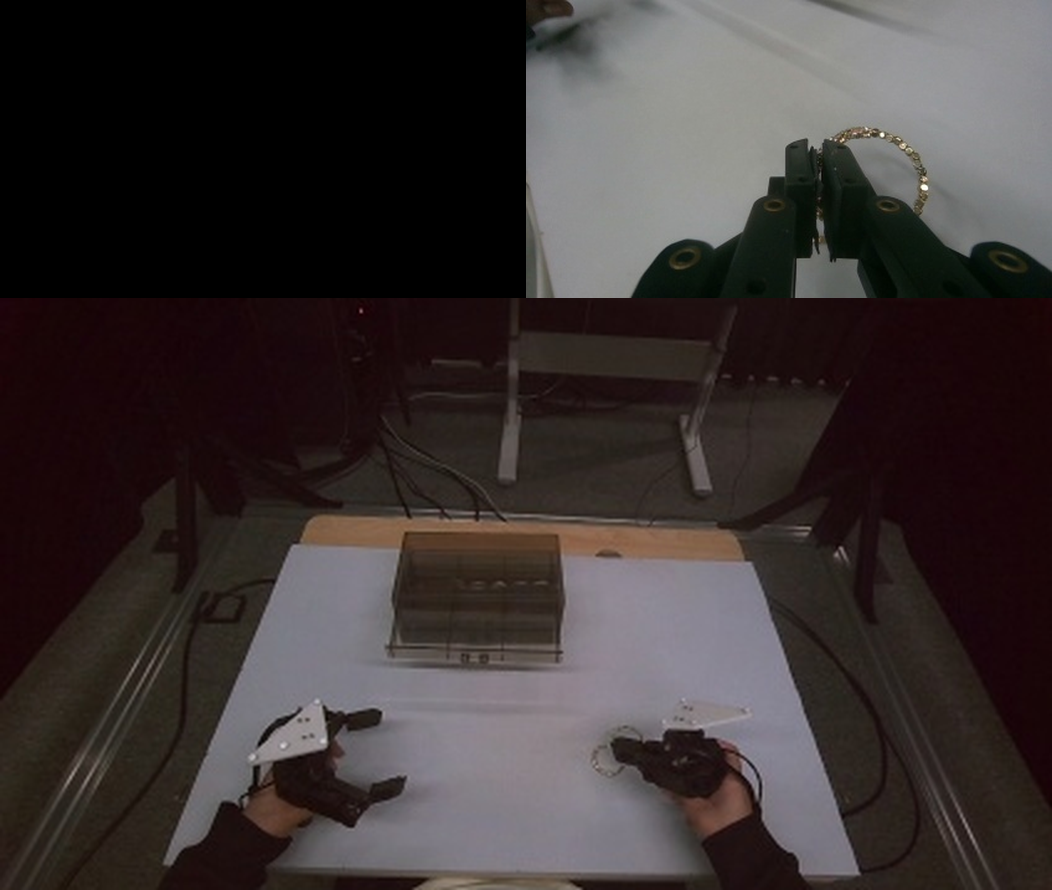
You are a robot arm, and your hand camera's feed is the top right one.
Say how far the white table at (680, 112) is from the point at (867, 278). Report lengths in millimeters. Best guess: 180 millimeters.
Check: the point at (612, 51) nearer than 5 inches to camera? No.
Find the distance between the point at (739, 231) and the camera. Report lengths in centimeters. It's 14.2 centimeters away.
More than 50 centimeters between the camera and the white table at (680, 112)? No.
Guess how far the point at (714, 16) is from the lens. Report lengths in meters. Somewhere near 0.268 meters.
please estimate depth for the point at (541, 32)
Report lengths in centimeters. About 34.4 centimeters from the camera.
